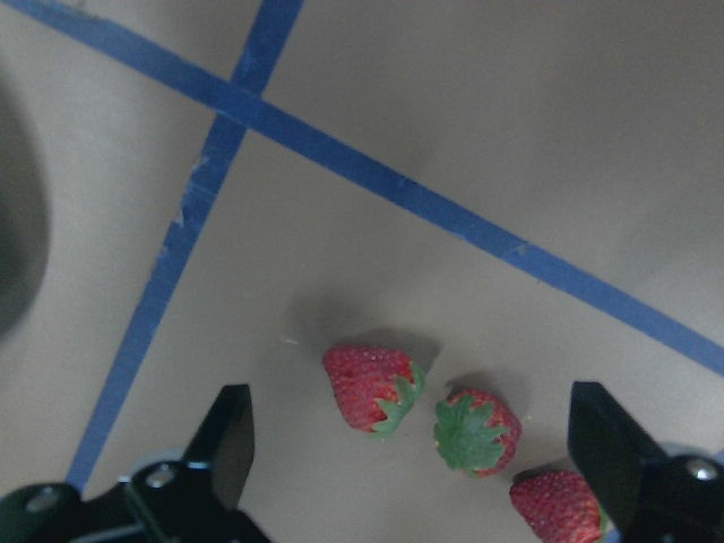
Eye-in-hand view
Check whether the distance from the camera to the spot at pixel x=187, y=207 exceeds 0.08 m. Answer yes or no. Yes
Which is the far one, the spot at pixel x=315, y=304 or the spot at pixel x=532, y=492? spot at pixel x=532, y=492
Can you tell how far the spot at pixel x=522, y=351 is from the camera in m? Number only. 0.197
In this picture, how far from the camera is the spot at pixel x=372, y=244 in m? Number only. 0.176
How far does the camera sit from the spot at pixel x=471, y=189 in m? Number only. 0.165
Please give distance of the spot at pixel x=372, y=244 from the spot at pixel x=532, y=492. (Unit: m) Number only. 0.131
The spot at pixel x=203, y=82 is how far from the camera in m? Number only. 0.151
